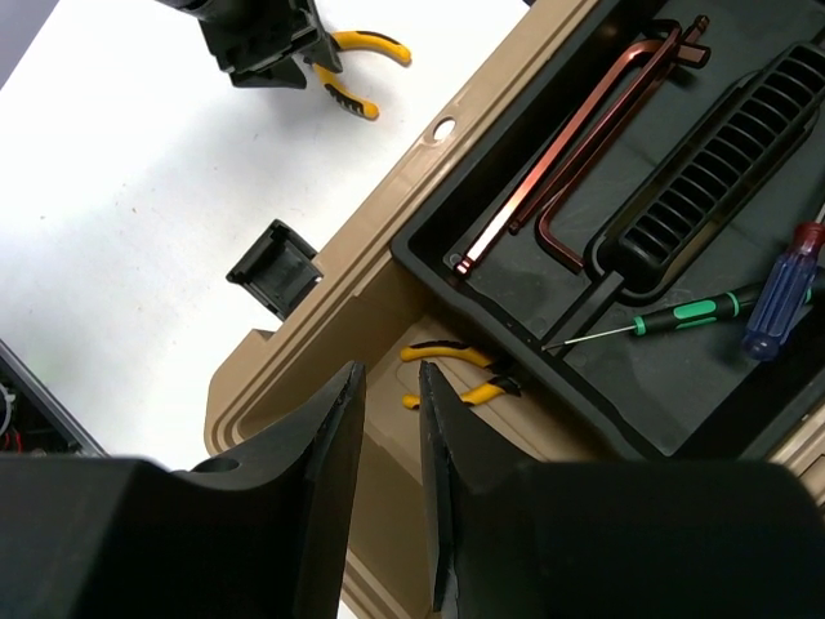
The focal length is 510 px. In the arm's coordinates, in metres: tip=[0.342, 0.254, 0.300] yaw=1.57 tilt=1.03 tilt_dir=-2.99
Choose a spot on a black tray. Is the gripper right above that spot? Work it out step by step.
Black tray: at (679, 393)
Spot straight below the gripper: (485, 379)
Gap right in the picture: about 0.118 m
Gap up in the picture: about -0.008 m
Picture right, in the arm's axes = (cos(yaw), sin(yaw)) = (cos(1.57), sin(1.57)) = (0.001, 1.000)
Picture up, in the arm's axes = (-sin(yaw), cos(yaw)) = (-1.000, 0.001)
Move = gap right * picture right + gap up * picture up = 0.118 * (0.001, 1.000) + (-0.008) * (-1.000, 0.001) = (0.008, 0.118) m
Target = tip + move = (0.342, 0.254) + (0.008, 0.118) = (0.350, 0.372) m
Distance to move = sqrt(0.008^2 + 0.118^2) = 0.118 m
Lined up (within 0.02 m)? 0.118 >= 0.02, so no
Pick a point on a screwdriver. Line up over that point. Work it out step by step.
Screwdriver: at (731, 303)
Spot straight below the gripper: (485, 379)
Gap right in the picture: about 0.139 m
Gap up in the picture: about 0.038 m
Picture right, in the arm's axes = (cos(yaw), sin(yaw)) = (cos(1.57), sin(1.57)) = (0.001, 1.000)
Picture up, in the arm's axes = (-sin(yaw), cos(yaw)) = (-1.000, 0.001)
Move = gap right * picture right + gap up * picture up = 0.139 * (0.001, 1.000) + 0.038 * (-1.000, 0.001) = (-0.038, 0.139) m
Target = tip + move = (0.342, 0.254) + (-0.038, 0.139) = (0.304, 0.393) m
Distance to move = sqrt((-0.038)^2 + 0.139^2) = 0.144 m
Lined up before the move (within 0.02 m)? 0.144 >= 0.02, so no
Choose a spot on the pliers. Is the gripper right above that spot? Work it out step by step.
Pliers: at (353, 39)
Spot straight below the gripper: (485, 379)
Gap right in the picture: about -0.120 m
Gap up in the picture: about 0.319 m
Picture right, in the arm's axes = (cos(yaw), sin(yaw)) = (cos(1.57), sin(1.57)) = (0.001, 1.000)
Picture up, in the arm's axes = (-sin(yaw), cos(yaw)) = (-1.000, 0.001)
Move = gap right * picture right + gap up * picture up = -0.120 * (0.001, 1.000) + 0.319 * (-1.000, 0.001) = (-0.319, -0.120) m
Target = tip + move = (0.342, 0.254) + (-0.319, -0.120) = (0.023, 0.134) m
Distance to move = sqrt((-0.319)^2 + (-0.120)^2) = 0.341 m
Lined up (within 0.02 m)? 0.341 >= 0.02, so no
